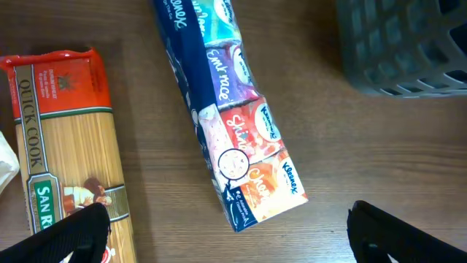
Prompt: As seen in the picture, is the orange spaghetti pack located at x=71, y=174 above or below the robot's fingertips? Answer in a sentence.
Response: In the picture, the orange spaghetti pack located at x=71, y=174 is above the robot's fingertips.

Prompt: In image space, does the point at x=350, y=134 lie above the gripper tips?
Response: Yes.

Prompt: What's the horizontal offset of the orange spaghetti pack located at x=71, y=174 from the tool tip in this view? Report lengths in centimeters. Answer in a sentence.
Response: The lateral move that lines the hand up with the orange spaghetti pack located at x=71, y=174 is 14.6 centimeters to the left.

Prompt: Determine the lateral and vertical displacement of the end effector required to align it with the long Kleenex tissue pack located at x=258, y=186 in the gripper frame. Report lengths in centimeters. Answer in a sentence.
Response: Aligning the claw with the long Kleenex tissue pack located at x=258, y=186 in the tool frame takes 2.2 centimeters to the right and 6.1 centimeters down.

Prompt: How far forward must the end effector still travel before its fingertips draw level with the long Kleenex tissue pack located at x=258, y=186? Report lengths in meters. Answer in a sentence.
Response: Only counting the approach direction, the long Kleenex tissue pack located at x=258, y=186 is forward of the fingertip plane by 0.093 meters.

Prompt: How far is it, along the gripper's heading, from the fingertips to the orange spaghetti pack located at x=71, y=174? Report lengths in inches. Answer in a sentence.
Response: Along where the gripper points, the separation between its tips and the orange spaghetti pack located at x=71, y=174 is 4.1 inches.

